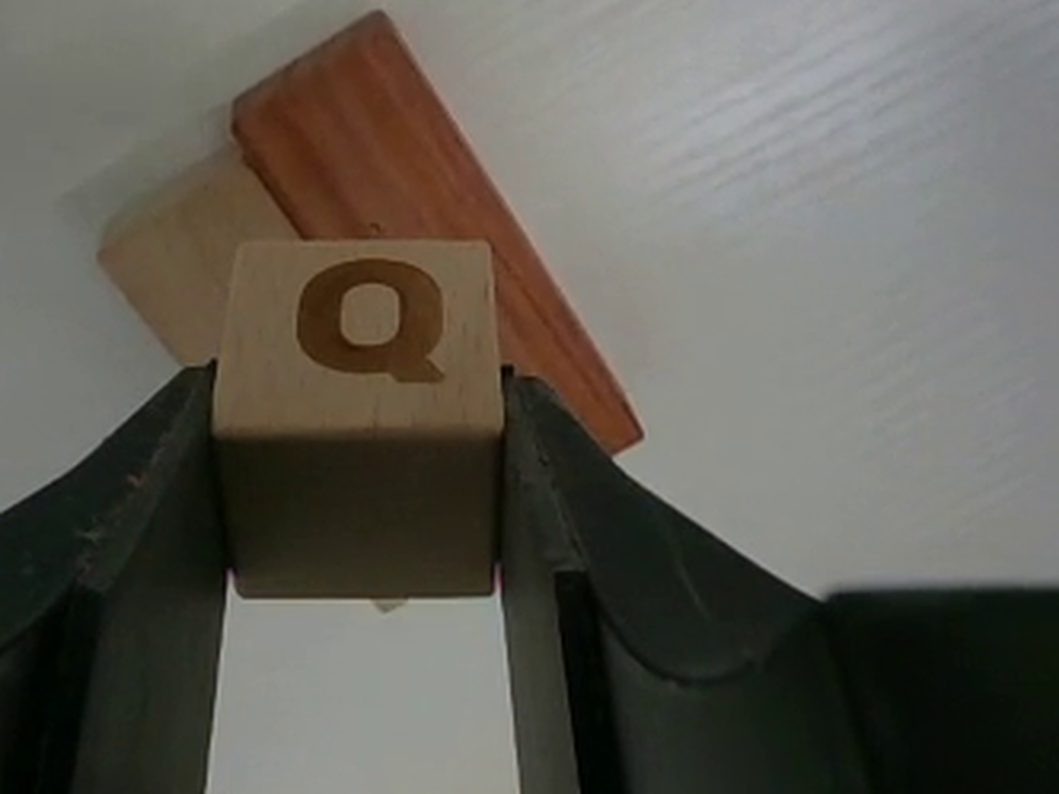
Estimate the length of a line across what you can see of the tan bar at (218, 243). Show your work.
Physical span ≈ 2.9 cm
Endpoints: (135, 308), (272, 203)
Span in pixels = √((272 - 135)² + (308 - 203)²) = 173 px
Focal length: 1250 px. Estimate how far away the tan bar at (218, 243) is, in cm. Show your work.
Distance = focal length · physical span / span in pixels = 1250 · 2.9 / 173 = 21.0 cm
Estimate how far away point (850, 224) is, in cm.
22.6
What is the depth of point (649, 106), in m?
0.21
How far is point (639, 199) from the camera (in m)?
0.22
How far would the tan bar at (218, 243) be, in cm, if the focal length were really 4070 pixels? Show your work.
Distance = focal length · physical span / span in pixels = 4070 · 2.9 / 173 = 68.2 cm
